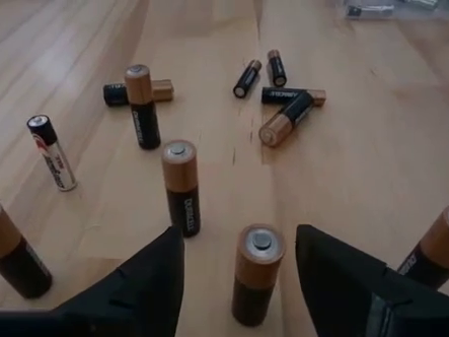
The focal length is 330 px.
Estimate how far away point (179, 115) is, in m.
0.225
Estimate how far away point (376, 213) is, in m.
0.162
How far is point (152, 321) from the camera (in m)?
0.069
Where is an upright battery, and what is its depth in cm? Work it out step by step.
Pixel: (256, 273)
Endpoints: (235, 269), (276, 281)
Size in pixels = sqrt((276 - 235)^2 + (281 - 269)^2) = 43 px
Physical size: about 1.3 cm
Distance from the camera = focal length * physical size / size in pixels = 330 * 1.3 / 43 = 10.0 cm
